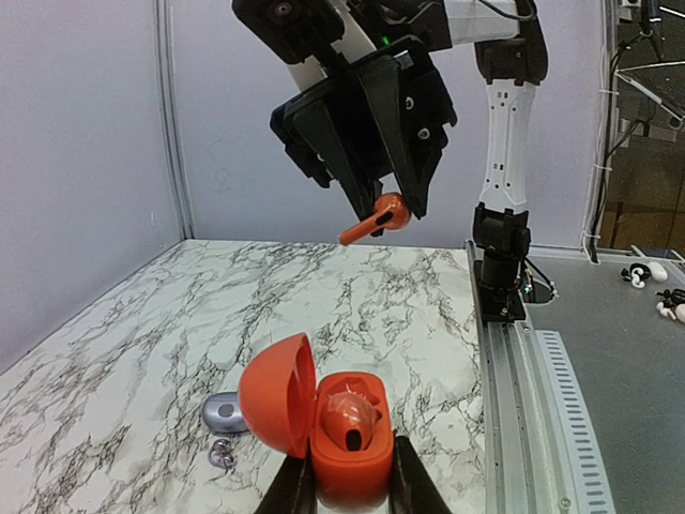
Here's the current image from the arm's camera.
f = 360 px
Operator: Guess how far the spot at [93, 211] is from the lens.
Robot: That's 62.5 centimeters.
Operator: Guess how far the spot at [364, 351] is from the lens.
Robot: That's 45.6 centimeters.
Operator: Guess how far the spot at [384, 71] is from the lens.
Robot: That's 16.1 centimeters.
Operator: Guess how far the spot at [563, 35] is from the lens.
Robot: That's 53.7 centimeters.
Operator: Guess how far the spot at [172, 450] is from the lens.
Robot: That's 31.2 centimeters.
Operator: Guess how far the spot at [64, 290] is from the lens.
Robot: That's 56.1 centimeters.
Operator: camera to the spot at [194, 73] distance pls
Robot: About 76.0 centimeters from the camera.
